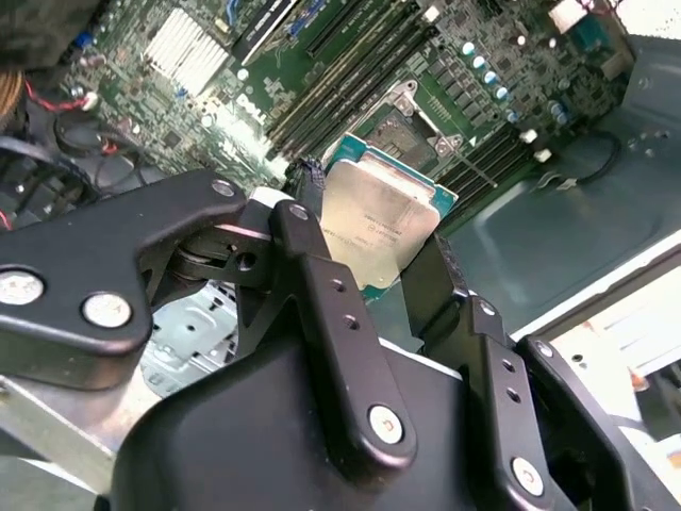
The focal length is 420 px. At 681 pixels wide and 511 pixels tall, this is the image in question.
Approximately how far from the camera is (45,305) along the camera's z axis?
5.9 centimetres

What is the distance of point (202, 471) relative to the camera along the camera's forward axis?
0.053m

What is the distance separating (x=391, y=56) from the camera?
0.990 ft

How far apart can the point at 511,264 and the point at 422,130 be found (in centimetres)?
12.1

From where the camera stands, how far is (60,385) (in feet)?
0.199

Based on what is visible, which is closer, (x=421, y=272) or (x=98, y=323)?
(x=98, y=323)

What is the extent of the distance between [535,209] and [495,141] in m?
0.061

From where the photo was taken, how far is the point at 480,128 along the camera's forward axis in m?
0.326

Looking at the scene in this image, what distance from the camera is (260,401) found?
2.56 inches

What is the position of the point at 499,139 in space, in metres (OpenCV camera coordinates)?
(0.125, -0.087, 0.327)

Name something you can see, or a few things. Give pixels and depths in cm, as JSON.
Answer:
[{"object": "cpu", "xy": [378, 218], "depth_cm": 14.9}]

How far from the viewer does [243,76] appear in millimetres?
309

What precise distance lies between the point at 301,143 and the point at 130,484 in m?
0.303

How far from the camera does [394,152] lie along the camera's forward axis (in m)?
0.337

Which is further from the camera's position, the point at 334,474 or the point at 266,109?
the point at 266,109

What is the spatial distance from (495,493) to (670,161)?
259 millimetres

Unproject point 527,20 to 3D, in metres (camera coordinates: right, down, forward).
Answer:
(0.130, -0.160, 0.288)

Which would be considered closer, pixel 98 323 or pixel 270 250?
pixel 98 323
